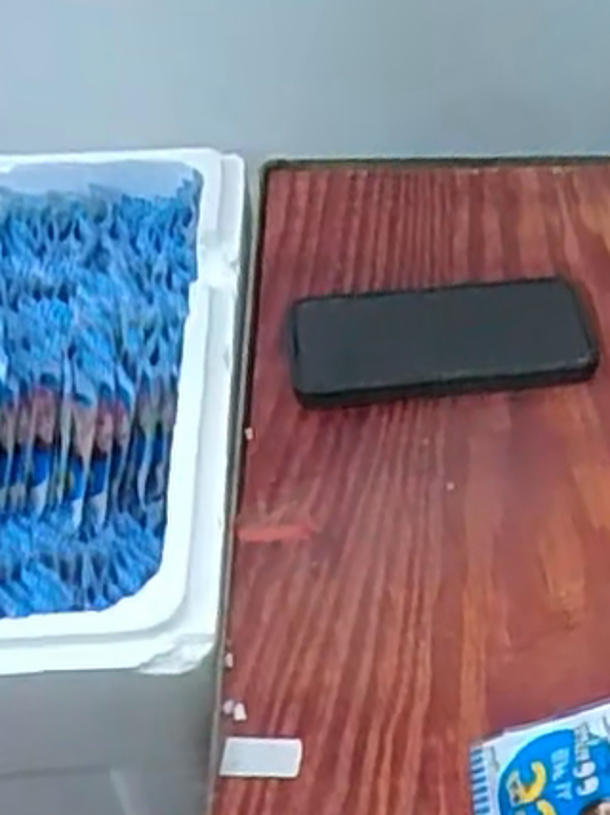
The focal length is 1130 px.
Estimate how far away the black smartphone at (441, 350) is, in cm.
62.8
